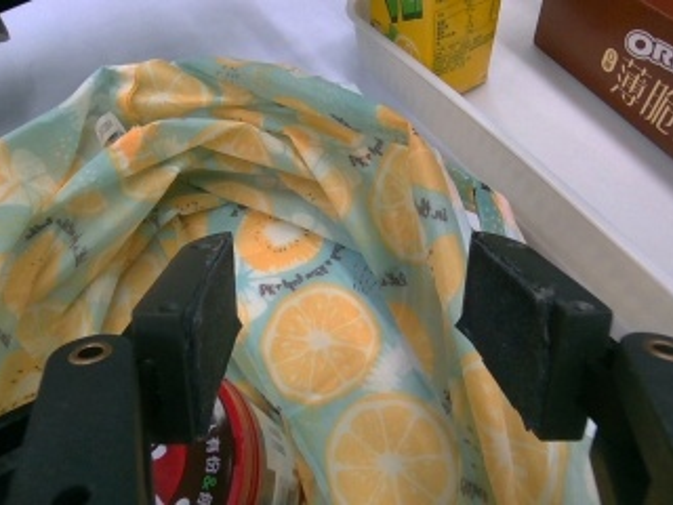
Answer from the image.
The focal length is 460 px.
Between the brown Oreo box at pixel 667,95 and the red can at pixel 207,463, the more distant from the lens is the brown Oreo box.
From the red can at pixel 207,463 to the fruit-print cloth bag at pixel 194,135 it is 140 mm.
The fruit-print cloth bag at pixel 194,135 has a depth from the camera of 199 mm.
